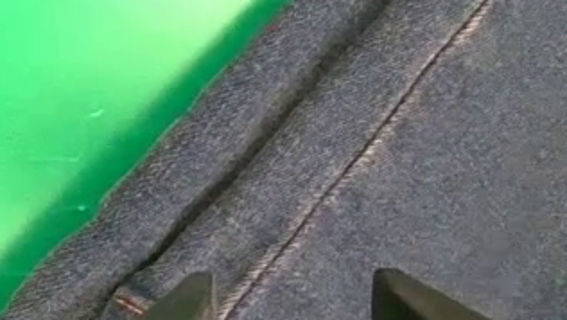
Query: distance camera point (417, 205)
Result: approx. 173 mm
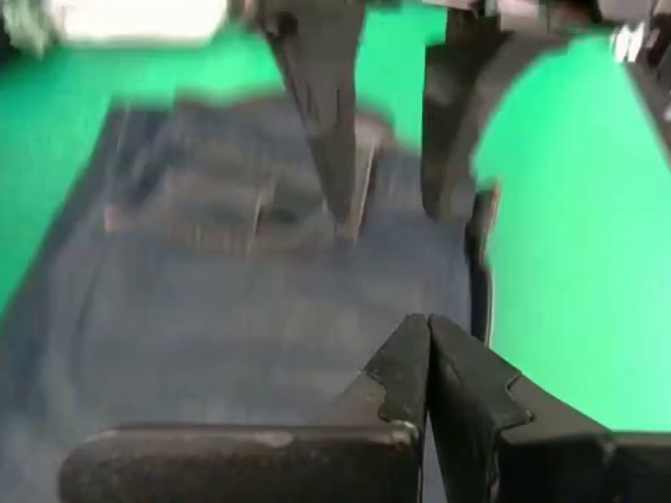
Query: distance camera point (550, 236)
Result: approx. 308 mm
